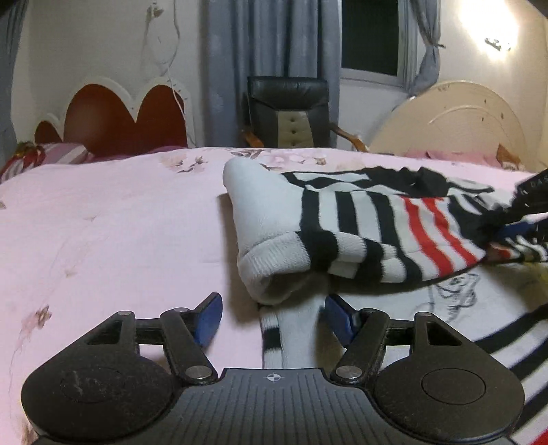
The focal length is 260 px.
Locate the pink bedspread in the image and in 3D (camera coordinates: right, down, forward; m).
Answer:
(103, 240), at (-0.175, 0.000, 0.220)

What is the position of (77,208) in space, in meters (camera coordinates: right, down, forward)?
(-0.270, -0.043, 0.275)

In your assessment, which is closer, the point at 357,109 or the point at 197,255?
the point at 197,255

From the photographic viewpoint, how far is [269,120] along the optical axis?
1.247 metres

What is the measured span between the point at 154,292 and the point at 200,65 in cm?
162.7

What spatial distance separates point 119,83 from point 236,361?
6.112 feet

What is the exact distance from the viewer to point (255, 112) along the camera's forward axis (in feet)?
4.015

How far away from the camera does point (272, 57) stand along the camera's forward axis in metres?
1.243

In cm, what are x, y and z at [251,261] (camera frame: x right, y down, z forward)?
(-1.4, 1.2, 15.0)

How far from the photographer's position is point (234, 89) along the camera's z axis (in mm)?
1318

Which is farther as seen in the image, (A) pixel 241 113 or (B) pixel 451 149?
(B) pixel 451 149

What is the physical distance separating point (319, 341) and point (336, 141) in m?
1.540

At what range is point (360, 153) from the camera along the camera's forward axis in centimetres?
44.2

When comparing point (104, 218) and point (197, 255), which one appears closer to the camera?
point (197, 255)

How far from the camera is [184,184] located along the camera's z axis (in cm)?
32.6

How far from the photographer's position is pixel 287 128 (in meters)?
1.289

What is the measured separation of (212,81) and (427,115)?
1.477 meters

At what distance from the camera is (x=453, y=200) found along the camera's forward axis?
0.287m
